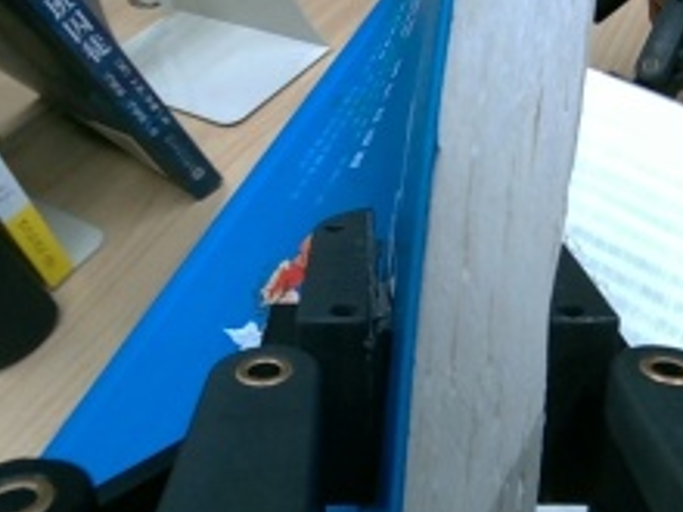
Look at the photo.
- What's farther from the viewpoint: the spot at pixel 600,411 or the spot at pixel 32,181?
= spot at pixel 32,181
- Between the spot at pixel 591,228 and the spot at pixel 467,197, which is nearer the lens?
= spot at pixel 467,197
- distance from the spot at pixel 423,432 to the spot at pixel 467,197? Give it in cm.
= 2.7
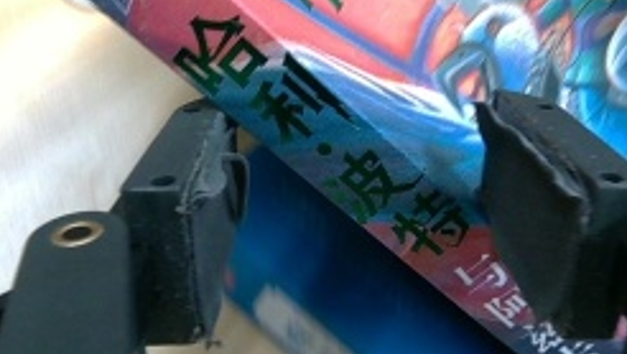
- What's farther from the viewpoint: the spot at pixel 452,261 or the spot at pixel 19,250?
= spot at pixel 19,250
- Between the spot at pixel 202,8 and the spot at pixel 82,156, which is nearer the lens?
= spot at pixel 202,8
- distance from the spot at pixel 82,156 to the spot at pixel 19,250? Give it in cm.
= 4.1
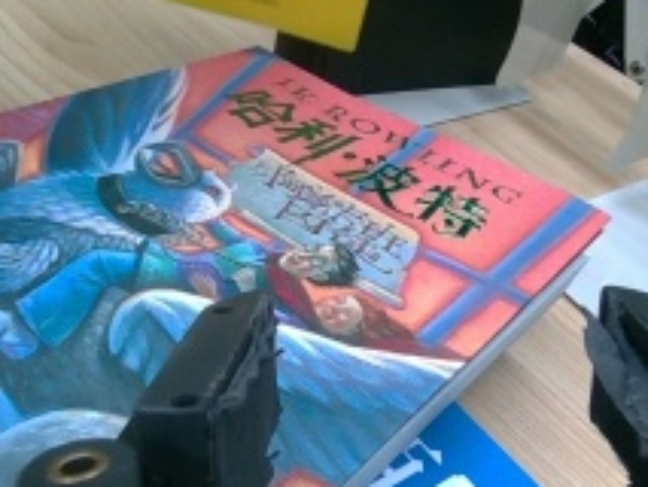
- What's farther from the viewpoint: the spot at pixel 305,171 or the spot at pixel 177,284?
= spot at pixel 305,171
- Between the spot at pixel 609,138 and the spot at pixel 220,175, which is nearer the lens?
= spot at pixel 220,175
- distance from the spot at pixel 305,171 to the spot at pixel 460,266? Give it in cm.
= 6.5
